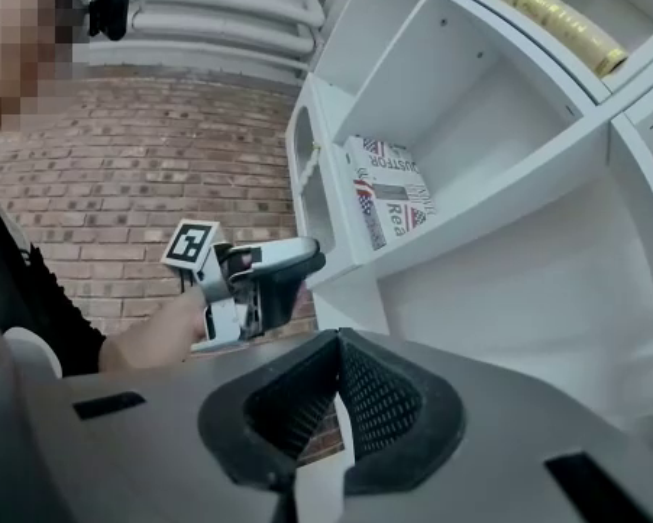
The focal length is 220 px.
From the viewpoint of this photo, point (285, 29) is 852 mm away.
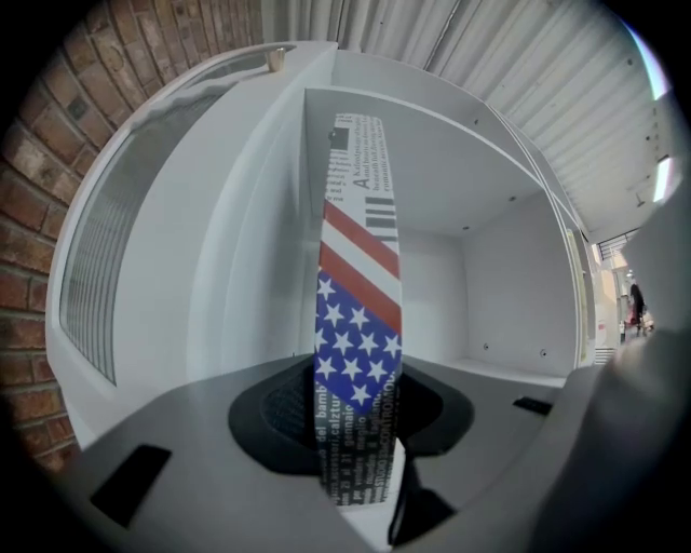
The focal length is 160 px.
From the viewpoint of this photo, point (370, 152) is 103 mm away.
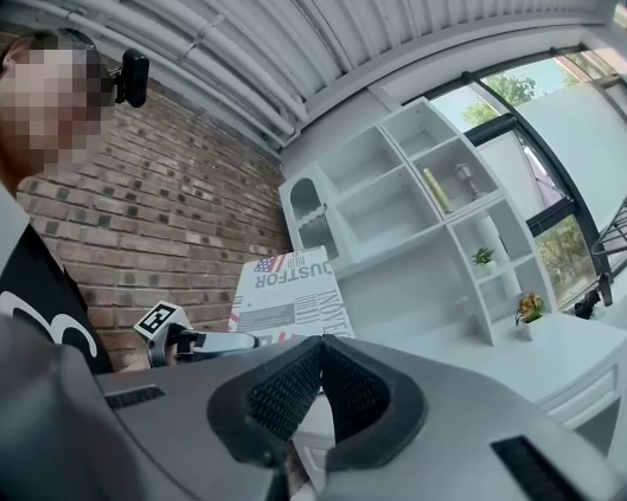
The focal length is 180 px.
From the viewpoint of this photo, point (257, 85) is 1071 mm away.
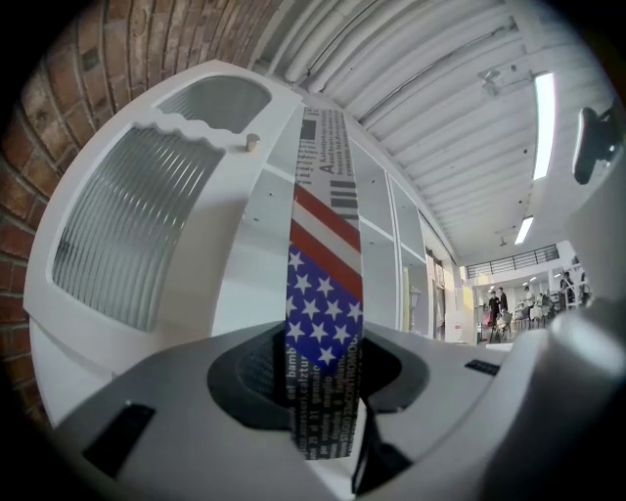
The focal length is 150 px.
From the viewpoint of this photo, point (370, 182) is 545 mm away.
